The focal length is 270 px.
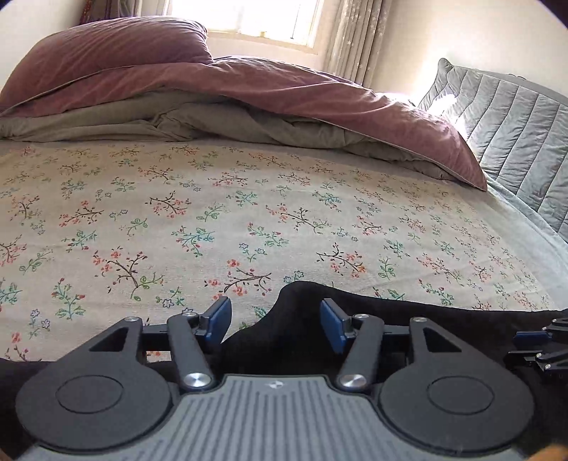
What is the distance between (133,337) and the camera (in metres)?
0.077

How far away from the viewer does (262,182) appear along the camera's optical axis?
0.366m

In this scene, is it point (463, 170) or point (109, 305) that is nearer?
point (109, 305)

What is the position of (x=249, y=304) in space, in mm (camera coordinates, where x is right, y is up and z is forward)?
(-20, -46, 196)

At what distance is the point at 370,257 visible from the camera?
27.2cm

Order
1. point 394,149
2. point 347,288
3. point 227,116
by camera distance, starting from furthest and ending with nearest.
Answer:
point 394,149
point 227,116
point 347,288

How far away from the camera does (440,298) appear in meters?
0.242

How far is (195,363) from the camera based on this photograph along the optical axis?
2.64 inches

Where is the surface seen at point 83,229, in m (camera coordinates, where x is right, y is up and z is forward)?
(-0.198, 0.014, 0.219)

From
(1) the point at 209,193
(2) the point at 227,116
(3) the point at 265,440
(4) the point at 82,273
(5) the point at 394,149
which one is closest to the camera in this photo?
(3) the point at 265,440

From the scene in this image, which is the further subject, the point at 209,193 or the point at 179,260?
the point at 209,193

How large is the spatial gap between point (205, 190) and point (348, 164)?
348 mm

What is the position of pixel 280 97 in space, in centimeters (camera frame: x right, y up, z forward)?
(0.9, 29.9, 48.5)

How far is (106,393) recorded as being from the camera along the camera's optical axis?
0.156 ft

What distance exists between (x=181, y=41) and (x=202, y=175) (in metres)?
0.377

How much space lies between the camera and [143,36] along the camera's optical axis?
39.5 cm

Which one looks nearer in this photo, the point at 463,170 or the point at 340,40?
the point at 463,170

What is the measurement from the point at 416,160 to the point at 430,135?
0.302 feet

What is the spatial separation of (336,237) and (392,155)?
1.539 feet

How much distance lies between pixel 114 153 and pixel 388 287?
1.451 ft

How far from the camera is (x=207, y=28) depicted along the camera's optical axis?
1555mm

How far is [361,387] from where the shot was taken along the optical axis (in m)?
0.057

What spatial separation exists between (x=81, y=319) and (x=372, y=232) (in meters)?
0.320
